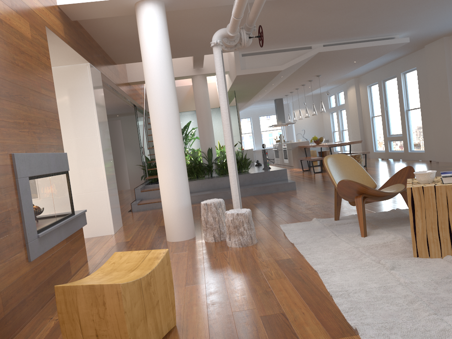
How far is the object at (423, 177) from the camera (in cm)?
285.5
